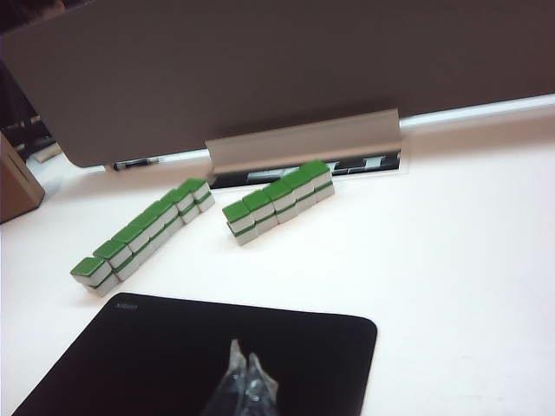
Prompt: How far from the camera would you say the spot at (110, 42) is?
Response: Approx. 724 millimetres.

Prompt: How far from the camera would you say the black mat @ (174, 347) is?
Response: Approx. 431 millimetres.

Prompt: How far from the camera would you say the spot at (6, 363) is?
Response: Approx. 498 millimetres.

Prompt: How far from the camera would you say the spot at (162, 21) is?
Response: Approx. 671 millimetres.

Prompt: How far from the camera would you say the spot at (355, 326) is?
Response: Approx. 385 millimetres.

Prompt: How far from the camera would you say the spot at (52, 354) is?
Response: Approx. 486 millimetres.

